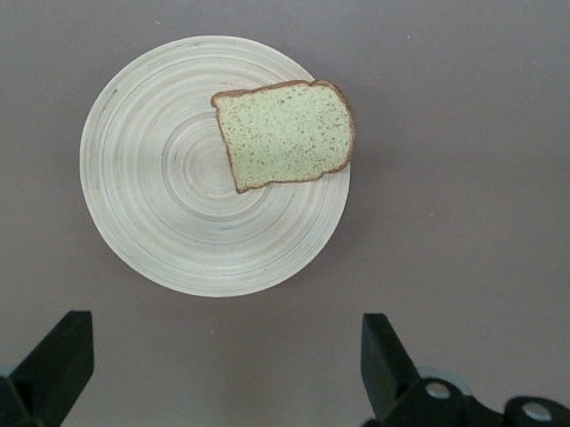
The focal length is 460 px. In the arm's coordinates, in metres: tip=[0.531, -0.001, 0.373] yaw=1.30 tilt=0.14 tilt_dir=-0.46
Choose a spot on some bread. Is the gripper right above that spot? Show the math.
Bread: at (286, 132)
Going straight down, the gripper lands at: (257, 135)
Gap right in the image ~ 0.032 m
Gap up in the image ~ 0.004 m
Image right, in the arm's axes = (cos(yaw), sin(yaw)) = (cos(1.30), sin(1.30)) = (0.267, 0.964)
Image up, in the arm's axes = (-sin(yaw), cos(yaw)) = (-0.964, 0.267)
Move = gap right * image right + gap up * image up = 0.032 * (0.267, 0.964) + 0.004 * (-0.964, 0.267) = (0.005, 0.032) m
Target = tip + move = (0.531, -0.001) + (0.005, 0.032) = (0.536, 0.031) m
Distance to move = sqrt(0.005**2 + 0.032**2) = 0.032 m
Lined up (within 0.02 m)? 0.032 >= 0.02, so no
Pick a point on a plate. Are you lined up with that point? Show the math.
Plate: at (168, 212)
Going straight down, the gripper lands at: (257, 135)
Gap right in the image ~ -0.108 m
Gap up in the image ~ -0.097 m
Image right, in the arm's axes = (cos(yaw), sin(yaw)) = (cos(1.30), sin(1.30)) = (0.267, 0.964)
Image up, in the arm's axes = (-sin(yaw), cos(yaw)) = (-0.964, 0.267)
Move = gap right * image right + gap up * image up = -0.108 * (0.267, 0.964) + (-0.097) * (-0.964, 0.267) = (0.065, -0.130) m
Target = tip + move = (0.531, -0.001) + (0.065, -0.130) = (0.596, -0.131) m
Distance to move = sqrt(0.065**2 + (-0.130)**2) = 0.145 m
Lined up (within 0.02 m)? 0.145 >= 0.02, so no
